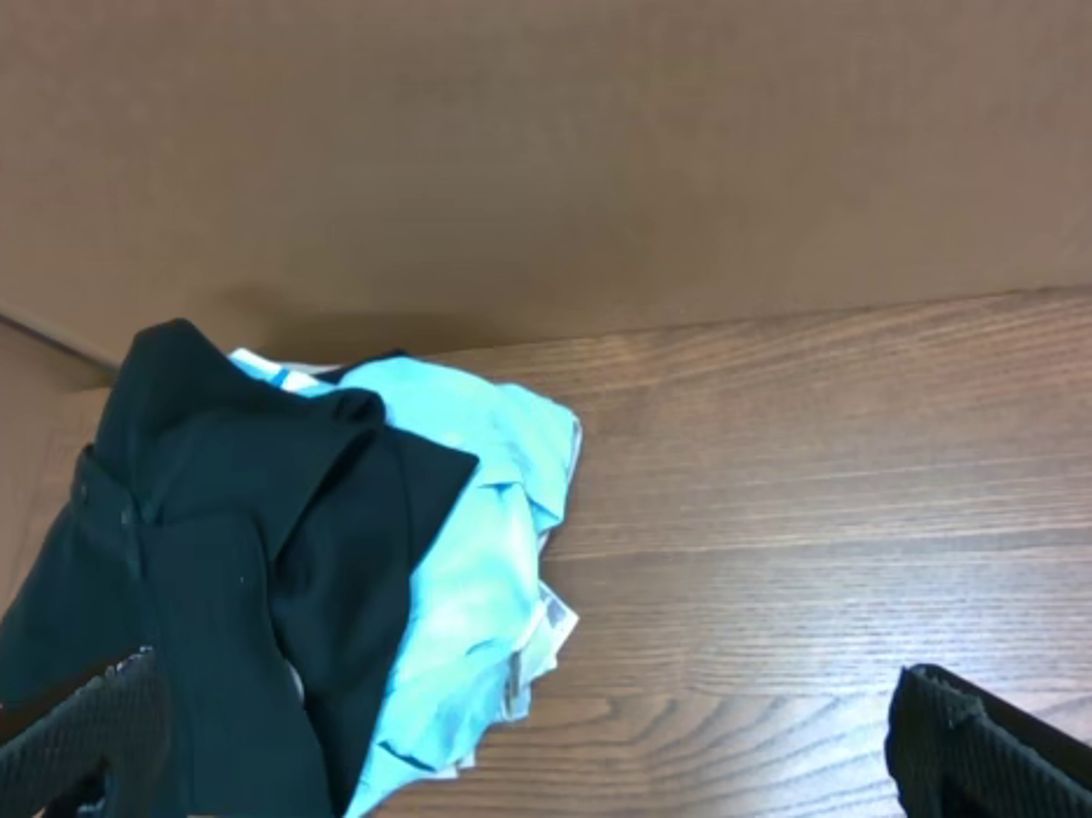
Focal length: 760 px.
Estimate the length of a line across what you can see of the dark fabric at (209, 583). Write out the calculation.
Real size ≈ 17.0 cm
Edges: (63, 511), (388, 672)
Apparent size = √((388 − 63)² + (672 − 511)²) = 363 px
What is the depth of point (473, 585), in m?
0.369
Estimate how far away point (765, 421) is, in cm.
51.6
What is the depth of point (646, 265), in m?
0.469
